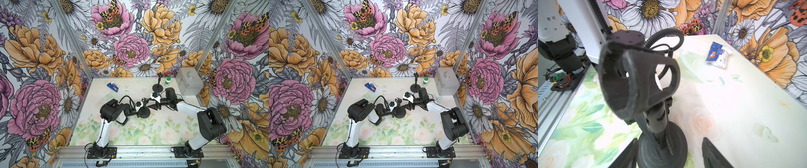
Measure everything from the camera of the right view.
How far from pixel x=689, y=25 is pixel x=699, y=110? Report lengths in cm.
55 cm
What is the Euclidean distance between pixel x=698, y=129 and pixel x=686, y=71? Report lengths in cm.
22 cm
How far from the camera would you say pixel x=563, y=154 is? Report lengths in cm.
20 cm
